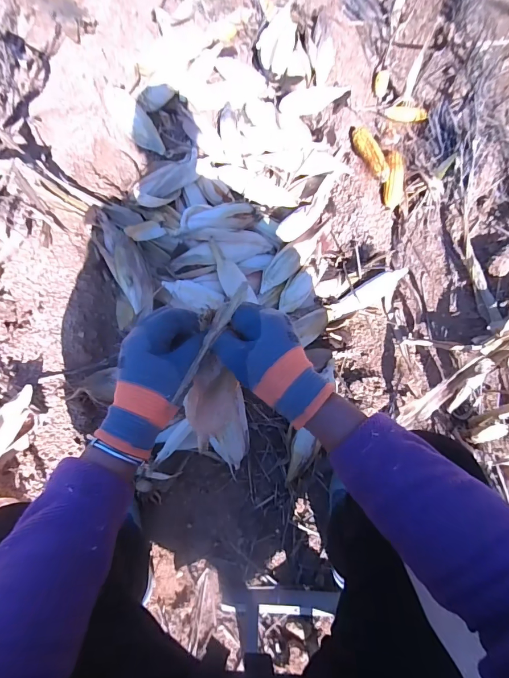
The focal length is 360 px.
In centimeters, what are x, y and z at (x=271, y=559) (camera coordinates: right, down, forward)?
(3.4, 43.8, 71.3)

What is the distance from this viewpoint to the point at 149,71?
103.8 centimetres

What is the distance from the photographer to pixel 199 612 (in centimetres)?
68.8

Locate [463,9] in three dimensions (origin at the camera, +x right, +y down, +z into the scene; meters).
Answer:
(0.606, -0.953, 1.040)

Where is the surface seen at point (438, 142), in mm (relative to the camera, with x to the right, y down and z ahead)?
(496, -530, 969)

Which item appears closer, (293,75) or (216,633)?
(216,633)

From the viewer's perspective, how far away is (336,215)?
92.4 centimetres

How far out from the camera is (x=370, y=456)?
0.948ft

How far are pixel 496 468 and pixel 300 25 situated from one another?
1.339 m

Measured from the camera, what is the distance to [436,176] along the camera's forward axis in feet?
2.893

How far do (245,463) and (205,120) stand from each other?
3.105ft

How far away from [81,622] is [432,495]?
0.288 m

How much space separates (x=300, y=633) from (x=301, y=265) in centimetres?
74.0

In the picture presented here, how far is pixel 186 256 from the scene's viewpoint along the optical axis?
81.4 centimetres

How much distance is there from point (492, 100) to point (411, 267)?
575 mm

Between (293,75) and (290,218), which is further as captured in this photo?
(293,75)

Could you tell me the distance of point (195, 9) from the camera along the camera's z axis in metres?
1.171

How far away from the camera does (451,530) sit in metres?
0.268

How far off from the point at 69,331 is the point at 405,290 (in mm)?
764

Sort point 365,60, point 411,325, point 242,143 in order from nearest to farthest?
point 411,325 < point 242,143 < point 365,60

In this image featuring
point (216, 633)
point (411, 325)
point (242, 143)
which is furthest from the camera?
point (242, 143)

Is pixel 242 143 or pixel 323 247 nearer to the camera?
pixel 323 247

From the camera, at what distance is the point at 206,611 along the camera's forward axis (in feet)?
2.263
